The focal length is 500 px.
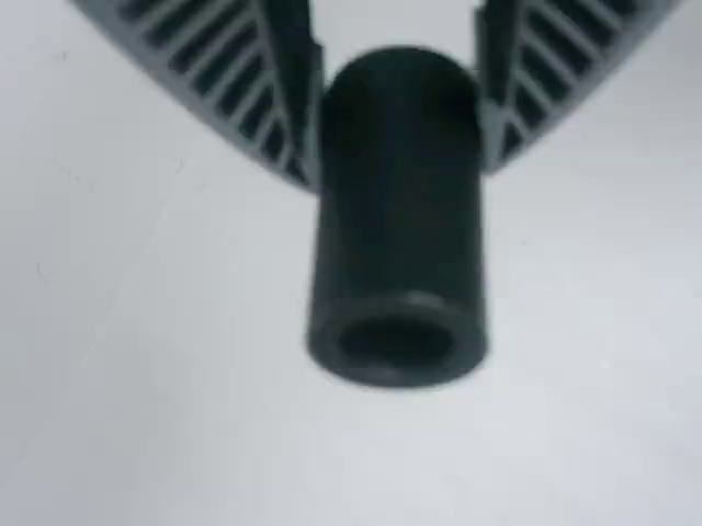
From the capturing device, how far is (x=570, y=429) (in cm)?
30.6

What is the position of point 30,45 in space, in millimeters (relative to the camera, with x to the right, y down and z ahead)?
(-176, -118, 278)

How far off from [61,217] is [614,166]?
328 millimetres

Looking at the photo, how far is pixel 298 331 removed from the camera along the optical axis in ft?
0.957

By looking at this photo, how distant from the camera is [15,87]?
27.8 centimetres

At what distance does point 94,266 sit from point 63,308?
29 mm

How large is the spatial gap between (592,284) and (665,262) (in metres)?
0.049

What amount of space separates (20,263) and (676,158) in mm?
395

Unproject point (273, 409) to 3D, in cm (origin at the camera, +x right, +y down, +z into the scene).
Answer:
(-4.1, 9.0, 29.0)

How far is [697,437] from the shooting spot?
0.312 metres

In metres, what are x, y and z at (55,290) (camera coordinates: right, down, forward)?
(-0.162, 0.020, 0.280)

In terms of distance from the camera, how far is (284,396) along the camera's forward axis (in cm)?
29.1

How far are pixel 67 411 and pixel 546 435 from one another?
28.0 centimetres

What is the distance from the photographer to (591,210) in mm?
308

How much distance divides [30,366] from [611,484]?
1.148 ft

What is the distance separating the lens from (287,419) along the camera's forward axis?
11.45 inches

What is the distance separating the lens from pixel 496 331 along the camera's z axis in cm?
30.3

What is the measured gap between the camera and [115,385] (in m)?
0.282
